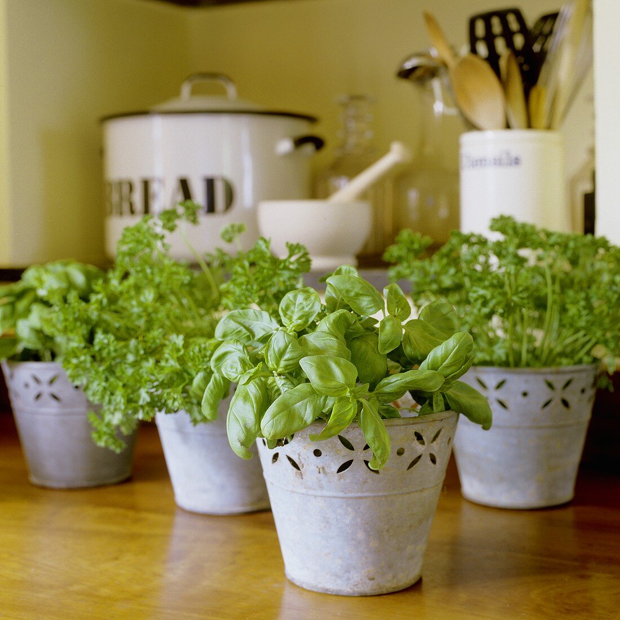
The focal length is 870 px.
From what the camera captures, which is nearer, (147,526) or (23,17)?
(147,526)

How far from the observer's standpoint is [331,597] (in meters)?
0.62

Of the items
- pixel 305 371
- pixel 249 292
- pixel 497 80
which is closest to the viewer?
pixel 305 371

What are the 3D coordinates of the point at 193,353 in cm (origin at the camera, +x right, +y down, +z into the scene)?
(-9, 3, 70)

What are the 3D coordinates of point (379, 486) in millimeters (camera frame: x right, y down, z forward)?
(47, 120, 592)

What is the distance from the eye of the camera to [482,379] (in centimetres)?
80

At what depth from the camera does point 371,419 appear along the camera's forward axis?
53 centimetres

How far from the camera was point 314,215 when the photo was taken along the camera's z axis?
1.11 meters

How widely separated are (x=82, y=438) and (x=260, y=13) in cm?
97

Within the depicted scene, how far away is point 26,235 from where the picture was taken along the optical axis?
4.45ft

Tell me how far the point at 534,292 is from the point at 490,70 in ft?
1.04

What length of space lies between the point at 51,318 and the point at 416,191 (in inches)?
27.3

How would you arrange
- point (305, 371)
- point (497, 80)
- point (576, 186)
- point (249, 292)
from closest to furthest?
point (305, 371)
point (249, 292)
point (497, 80)
point (576, 186)

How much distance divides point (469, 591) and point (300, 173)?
85 centimetres

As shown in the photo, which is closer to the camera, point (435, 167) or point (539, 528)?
point (539, 528)

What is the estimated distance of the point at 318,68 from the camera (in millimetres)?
1546

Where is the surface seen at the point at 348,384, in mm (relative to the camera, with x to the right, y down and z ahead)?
(23, 45, 529)

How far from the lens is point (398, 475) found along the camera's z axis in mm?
596

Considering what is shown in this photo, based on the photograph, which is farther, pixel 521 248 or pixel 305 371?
pixel 521 248

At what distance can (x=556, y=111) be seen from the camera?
39.4 inches

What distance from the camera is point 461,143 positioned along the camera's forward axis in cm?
104

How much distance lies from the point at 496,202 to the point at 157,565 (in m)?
0.56

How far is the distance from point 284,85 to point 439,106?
0.34 m
